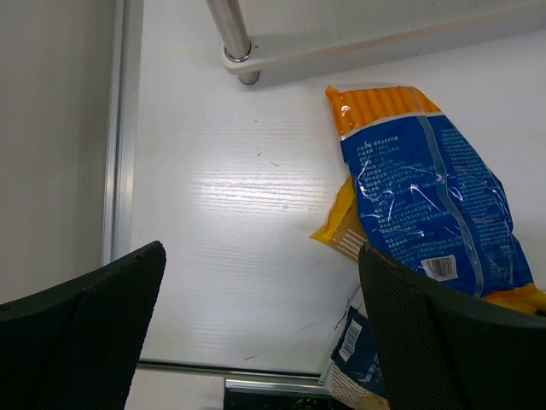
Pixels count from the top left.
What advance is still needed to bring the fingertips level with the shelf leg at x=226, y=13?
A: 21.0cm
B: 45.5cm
A: 21.0cm
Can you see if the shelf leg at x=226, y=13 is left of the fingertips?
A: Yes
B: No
A: Yes
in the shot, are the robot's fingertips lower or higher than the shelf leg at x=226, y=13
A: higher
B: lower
B: lower
